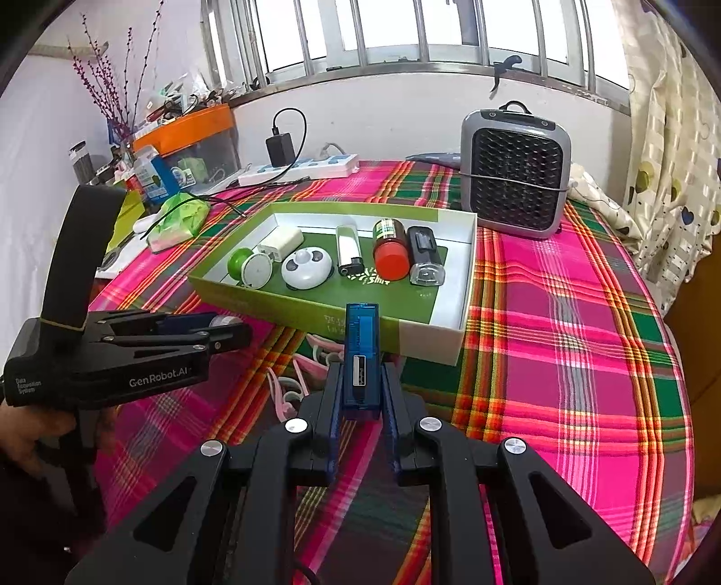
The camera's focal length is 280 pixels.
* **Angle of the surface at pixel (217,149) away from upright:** 10°
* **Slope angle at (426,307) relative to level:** 1°
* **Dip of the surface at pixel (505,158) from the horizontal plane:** 86°
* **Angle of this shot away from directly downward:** 49°
